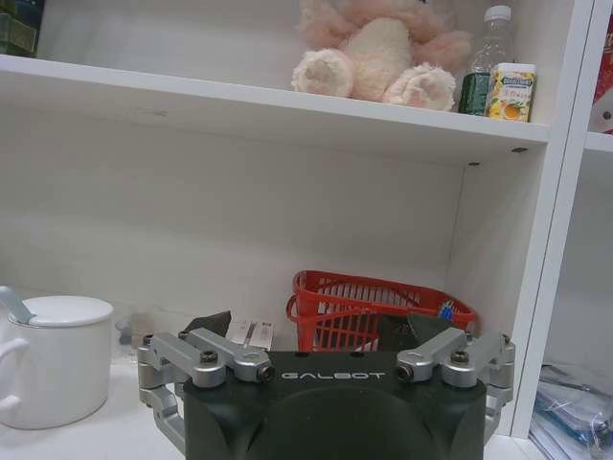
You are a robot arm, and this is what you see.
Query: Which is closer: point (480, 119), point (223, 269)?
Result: point (480, 119)
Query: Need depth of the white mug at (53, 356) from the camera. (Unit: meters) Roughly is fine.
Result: 0.32
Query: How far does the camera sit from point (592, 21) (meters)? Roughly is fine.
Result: 0.38
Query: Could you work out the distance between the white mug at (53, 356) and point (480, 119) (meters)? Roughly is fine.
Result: 0.47
